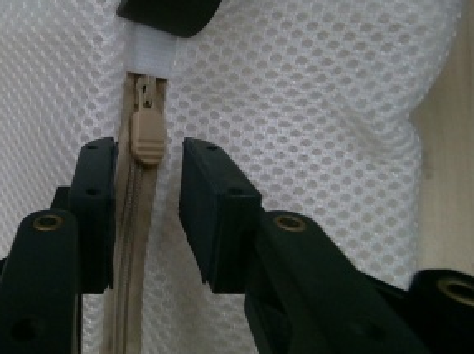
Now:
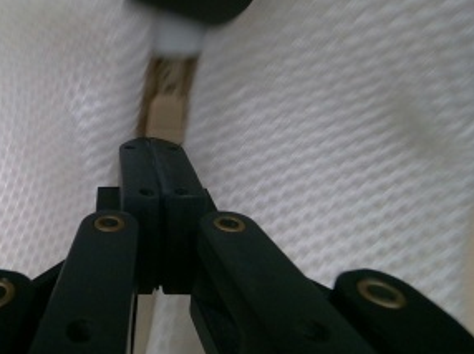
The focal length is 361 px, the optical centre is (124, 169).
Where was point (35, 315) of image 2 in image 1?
on the gripper
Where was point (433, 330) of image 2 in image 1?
on the gripper
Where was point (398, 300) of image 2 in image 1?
on the gripper
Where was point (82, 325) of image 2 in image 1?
on the gripper
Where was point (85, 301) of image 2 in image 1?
on the gripper
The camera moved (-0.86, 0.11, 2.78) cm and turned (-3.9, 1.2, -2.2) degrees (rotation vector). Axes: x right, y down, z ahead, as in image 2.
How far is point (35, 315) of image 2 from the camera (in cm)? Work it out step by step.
Same point in image 1: it moves with the camera, so can't triangulate
Depth by eye: about 5.5 cm
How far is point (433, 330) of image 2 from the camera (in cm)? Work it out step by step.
Same point in image 1: it moves with the camera, so can't triangulate
Depth by eye: about 4.7 cm
